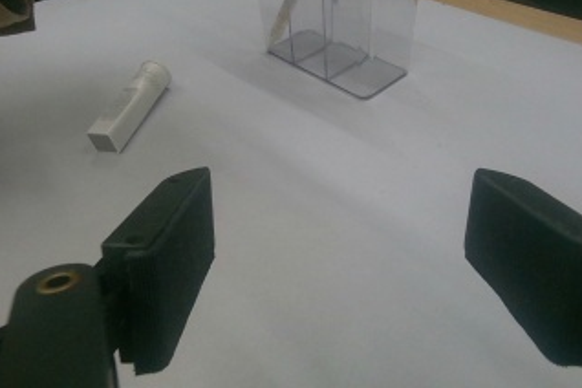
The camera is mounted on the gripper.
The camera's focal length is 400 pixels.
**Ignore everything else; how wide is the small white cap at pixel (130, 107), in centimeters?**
Around 2.3 cm across.

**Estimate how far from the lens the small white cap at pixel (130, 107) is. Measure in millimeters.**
That's 294 mm.

